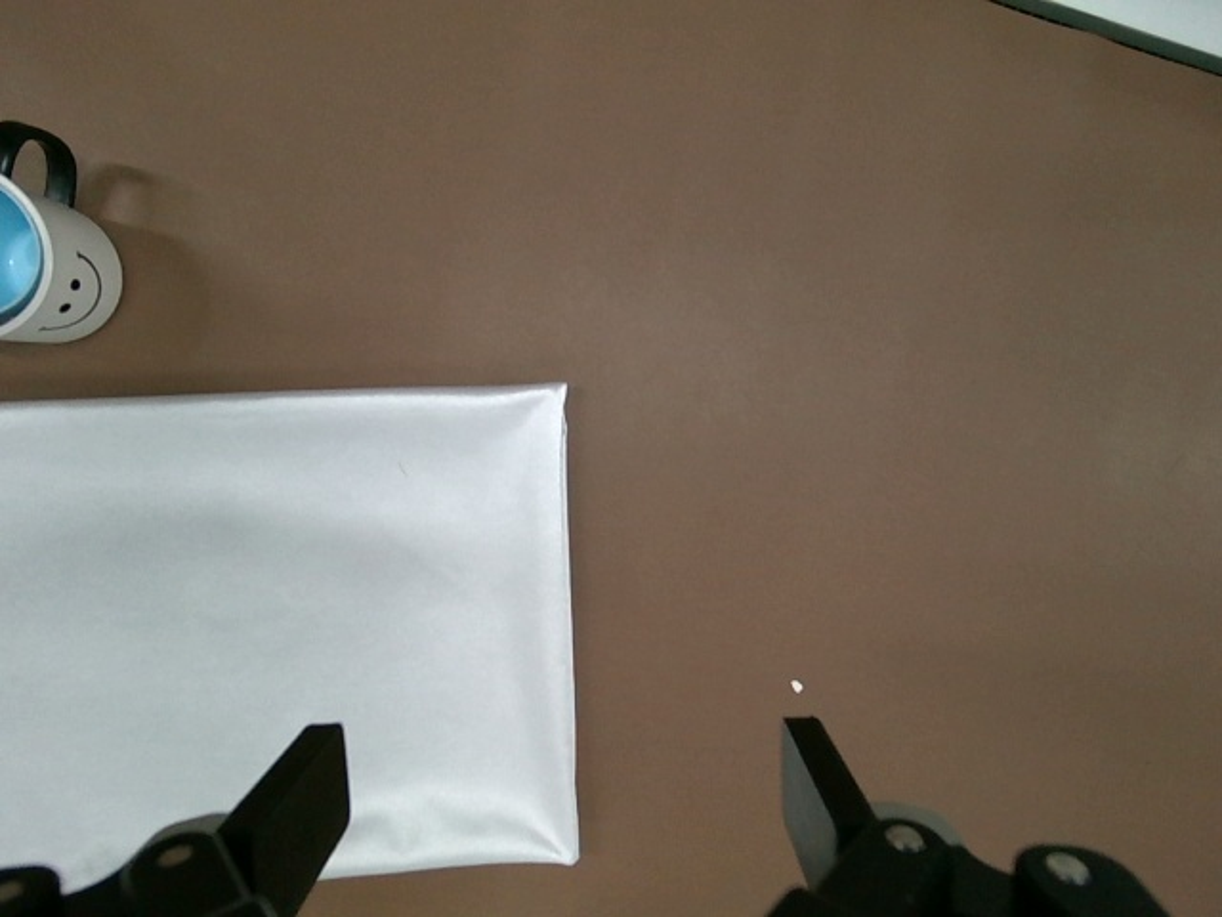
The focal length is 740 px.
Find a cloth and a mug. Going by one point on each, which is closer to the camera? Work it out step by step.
Cloth: at (235, 572), depth ≈ 50.0 cm
Mug: at (62, 272), depth ≈ 40.7 cm
Comparison: 40.7 < 50.0
Answer: mug
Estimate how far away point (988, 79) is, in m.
0.542
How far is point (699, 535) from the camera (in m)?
0.545
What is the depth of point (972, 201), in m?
0.549
